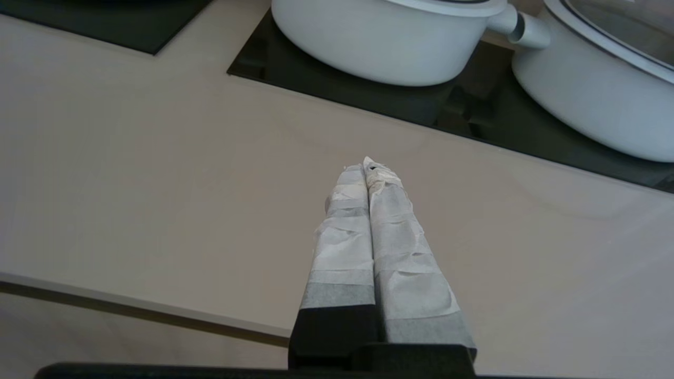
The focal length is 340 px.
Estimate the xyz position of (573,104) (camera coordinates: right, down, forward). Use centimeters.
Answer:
(29.5, -11.0, 42.6)

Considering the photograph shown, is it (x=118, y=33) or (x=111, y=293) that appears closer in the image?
(x=111, y=293)

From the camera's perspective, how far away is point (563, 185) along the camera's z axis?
0.37m

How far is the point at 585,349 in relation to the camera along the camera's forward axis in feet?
0.84

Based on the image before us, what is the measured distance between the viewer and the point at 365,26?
361mm

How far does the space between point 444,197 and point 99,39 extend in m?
0.39

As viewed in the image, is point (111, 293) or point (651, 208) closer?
point (111, 293)

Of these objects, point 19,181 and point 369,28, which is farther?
point 369,28

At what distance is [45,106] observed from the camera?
291 millimetres

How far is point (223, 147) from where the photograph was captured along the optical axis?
0.992 ft

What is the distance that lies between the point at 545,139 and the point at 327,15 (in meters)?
0.30

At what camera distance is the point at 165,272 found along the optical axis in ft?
0.74

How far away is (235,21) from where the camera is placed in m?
0.45

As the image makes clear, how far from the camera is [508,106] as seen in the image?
453 millimetres

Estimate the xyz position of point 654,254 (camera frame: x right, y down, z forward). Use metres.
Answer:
(0.311, 0.062, 0.334)

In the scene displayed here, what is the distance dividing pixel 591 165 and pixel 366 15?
1.051 ft

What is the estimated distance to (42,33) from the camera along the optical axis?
13.82 inches

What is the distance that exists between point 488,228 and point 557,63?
0.27 m

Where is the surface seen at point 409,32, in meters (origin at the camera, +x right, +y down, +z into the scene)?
(0.075, -0.170, 0.362)

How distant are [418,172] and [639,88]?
0.28m

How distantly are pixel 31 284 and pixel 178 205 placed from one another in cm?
9.6
